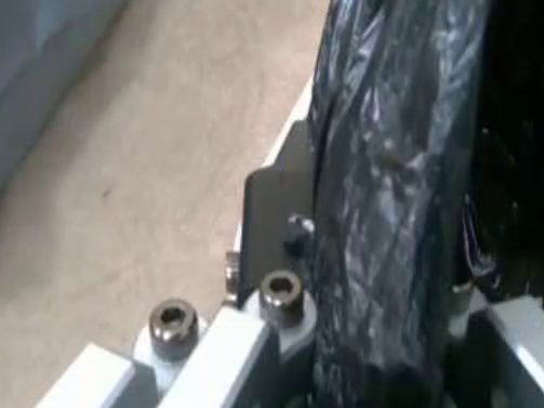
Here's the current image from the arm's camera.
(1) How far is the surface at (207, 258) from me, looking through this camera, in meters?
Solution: 0.54 m
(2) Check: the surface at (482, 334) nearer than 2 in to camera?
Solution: No
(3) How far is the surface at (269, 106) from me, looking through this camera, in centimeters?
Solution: 64 cm
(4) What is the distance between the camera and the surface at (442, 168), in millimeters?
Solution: 86 mm
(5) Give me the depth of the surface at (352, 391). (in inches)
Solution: 4 in
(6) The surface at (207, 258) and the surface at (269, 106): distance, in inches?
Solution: 7 in
